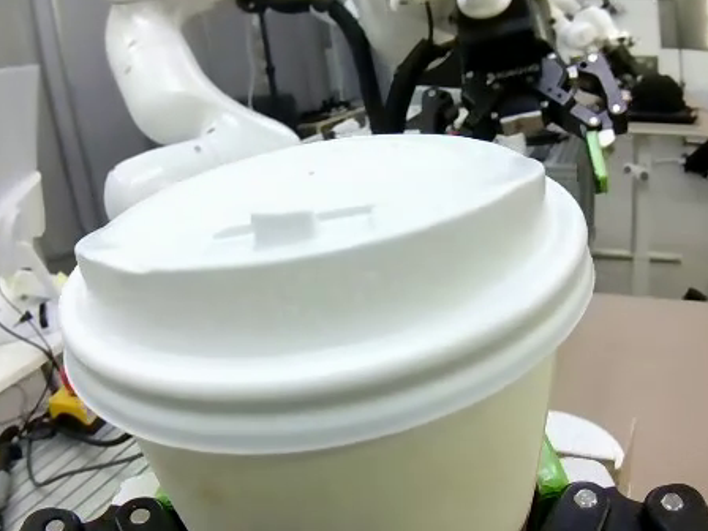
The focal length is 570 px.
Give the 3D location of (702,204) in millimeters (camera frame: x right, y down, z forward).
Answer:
(2500, -437, 3591)

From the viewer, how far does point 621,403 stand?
1.646 feet

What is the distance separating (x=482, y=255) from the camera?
2.70 inches

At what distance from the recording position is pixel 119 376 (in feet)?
0.224

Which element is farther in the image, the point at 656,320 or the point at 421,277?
the point at 656,320

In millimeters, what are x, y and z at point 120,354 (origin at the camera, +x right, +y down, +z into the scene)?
(-30, 12, 70)

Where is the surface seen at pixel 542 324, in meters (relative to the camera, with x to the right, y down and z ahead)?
(0.025, 0.008, 0.072)

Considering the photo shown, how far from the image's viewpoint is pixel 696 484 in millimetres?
385

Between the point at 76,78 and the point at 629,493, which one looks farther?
the point at 76,78

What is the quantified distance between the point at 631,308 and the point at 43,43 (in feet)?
11.016

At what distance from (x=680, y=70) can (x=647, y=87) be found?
4.137m

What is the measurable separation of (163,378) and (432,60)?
1.445 feet

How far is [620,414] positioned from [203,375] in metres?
0.517

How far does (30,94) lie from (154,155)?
655 millimetres

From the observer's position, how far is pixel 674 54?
4905 millimetres

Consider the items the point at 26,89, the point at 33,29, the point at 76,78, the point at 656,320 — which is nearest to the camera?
the point at 656,320

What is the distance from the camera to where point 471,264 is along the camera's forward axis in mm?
68

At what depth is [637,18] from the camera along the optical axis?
195.97 inches

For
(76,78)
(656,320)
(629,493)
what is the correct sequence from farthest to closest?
(76,78) → (656,320) → (629,493)

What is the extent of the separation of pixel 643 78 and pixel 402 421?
2118mm

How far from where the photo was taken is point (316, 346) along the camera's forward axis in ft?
0.211

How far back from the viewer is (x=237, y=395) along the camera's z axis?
0.204ft

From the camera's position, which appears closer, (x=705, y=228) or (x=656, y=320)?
(x=656, y=320)
